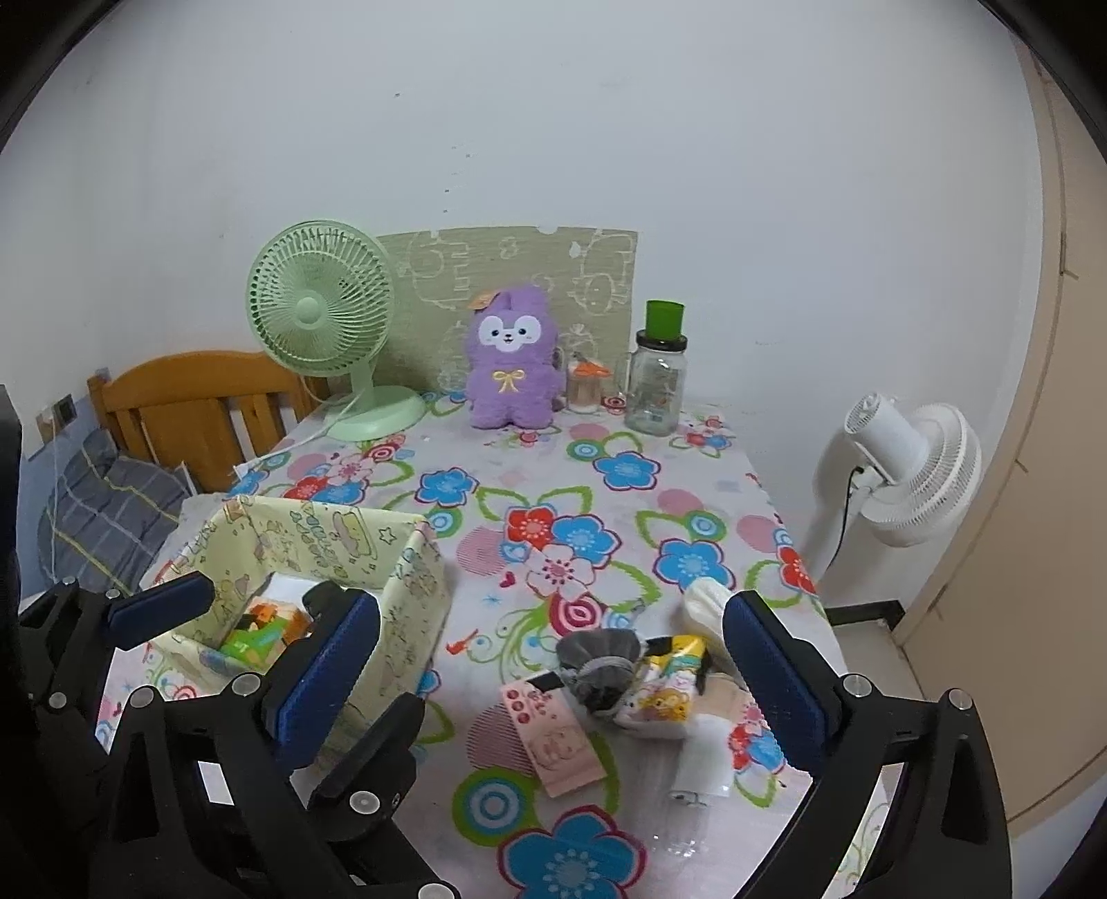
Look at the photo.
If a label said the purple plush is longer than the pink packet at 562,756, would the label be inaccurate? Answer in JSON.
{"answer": "no"}

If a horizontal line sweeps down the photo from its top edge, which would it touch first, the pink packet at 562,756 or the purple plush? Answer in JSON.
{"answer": "the purple plush"}

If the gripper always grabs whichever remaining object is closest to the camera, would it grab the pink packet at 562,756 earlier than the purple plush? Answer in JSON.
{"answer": "yes"}

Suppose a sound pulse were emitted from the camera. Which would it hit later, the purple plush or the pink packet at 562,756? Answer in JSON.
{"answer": "the purple plush"}

